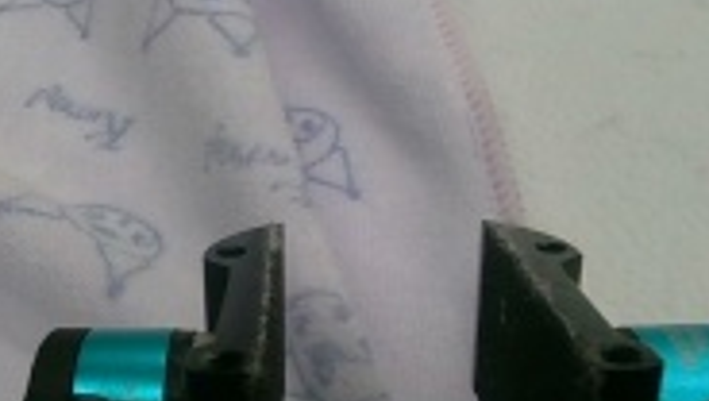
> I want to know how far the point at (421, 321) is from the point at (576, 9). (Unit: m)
Roughly 0.094 meters in a straight line.
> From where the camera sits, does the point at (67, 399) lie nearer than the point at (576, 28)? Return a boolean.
true
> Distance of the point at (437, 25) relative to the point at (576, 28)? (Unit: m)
It's about 0.033 meters.
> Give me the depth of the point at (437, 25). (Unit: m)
0.173 meters, roughly.
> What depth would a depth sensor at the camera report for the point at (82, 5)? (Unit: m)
That's 0.187 meters.
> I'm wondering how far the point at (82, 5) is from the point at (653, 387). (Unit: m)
Around 0.156 meters, point to point.
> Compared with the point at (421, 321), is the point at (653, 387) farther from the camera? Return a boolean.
false
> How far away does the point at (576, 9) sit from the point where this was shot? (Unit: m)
0.190 meters or so.
